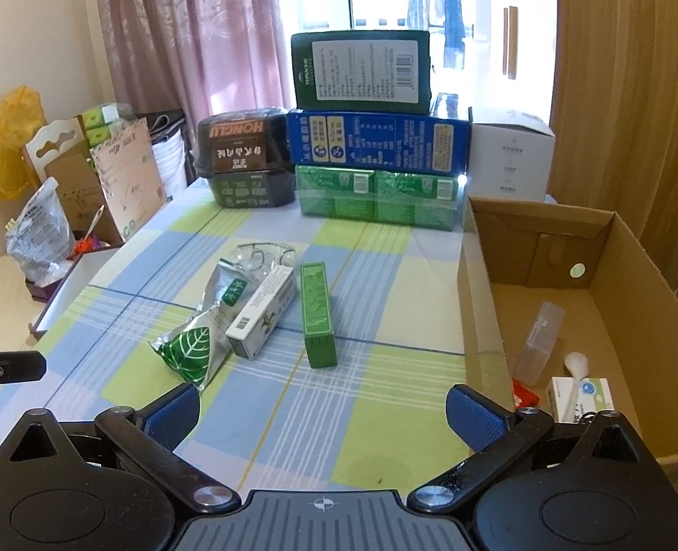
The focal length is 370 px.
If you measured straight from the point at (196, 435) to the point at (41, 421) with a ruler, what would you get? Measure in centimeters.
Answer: 31.1
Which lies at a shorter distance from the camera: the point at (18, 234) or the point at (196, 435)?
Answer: point at (196, 435)
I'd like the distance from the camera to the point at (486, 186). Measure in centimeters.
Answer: 54.3
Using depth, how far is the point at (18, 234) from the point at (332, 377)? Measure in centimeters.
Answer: 115.7
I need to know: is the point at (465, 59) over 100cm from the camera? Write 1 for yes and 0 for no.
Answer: 1
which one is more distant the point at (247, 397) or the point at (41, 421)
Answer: point at (247, 397)
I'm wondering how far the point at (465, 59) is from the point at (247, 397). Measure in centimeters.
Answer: 190.6
